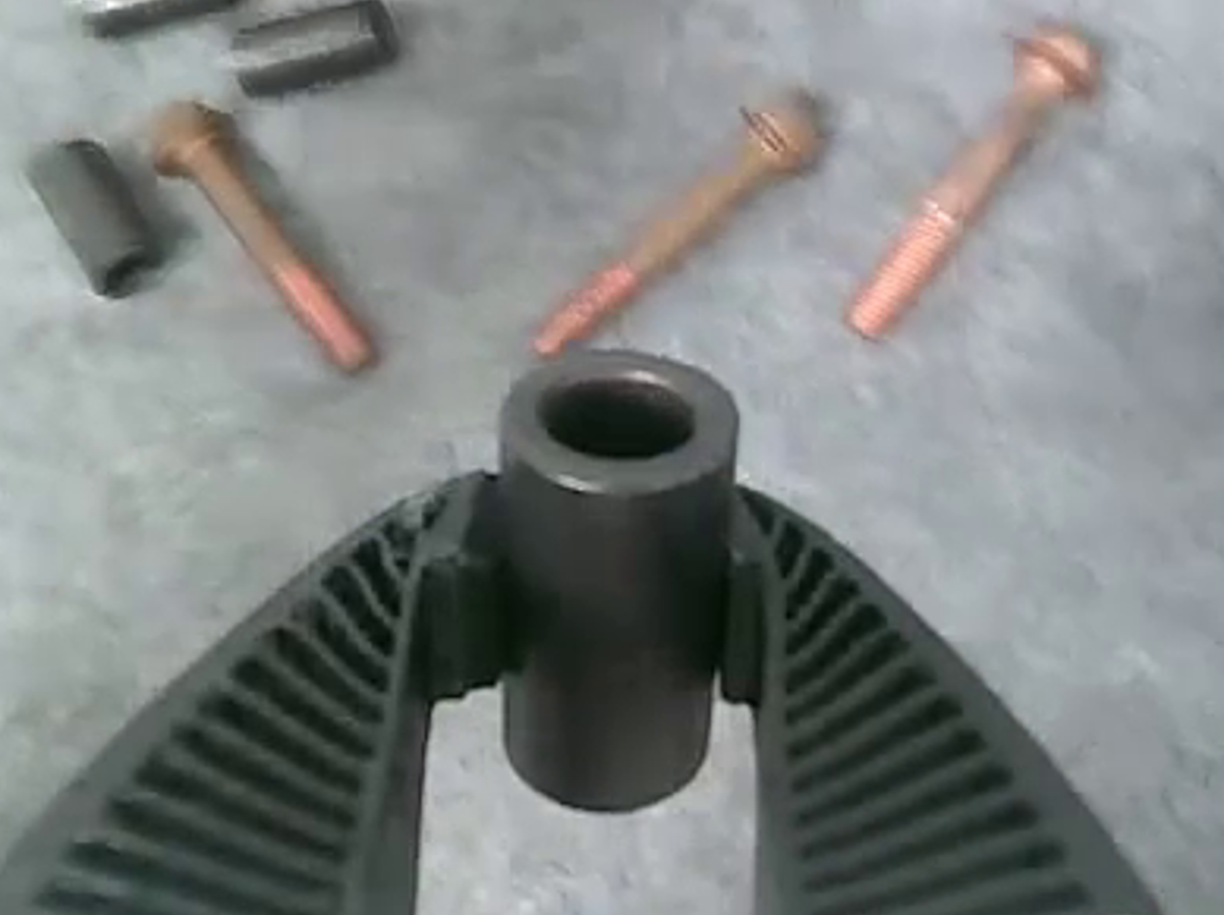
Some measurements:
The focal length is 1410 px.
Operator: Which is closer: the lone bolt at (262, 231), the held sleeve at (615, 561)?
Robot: the held sleeve
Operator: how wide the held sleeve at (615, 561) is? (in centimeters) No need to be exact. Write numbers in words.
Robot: two centimetres
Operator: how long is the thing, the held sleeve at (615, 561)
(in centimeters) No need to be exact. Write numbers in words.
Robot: four centimetres
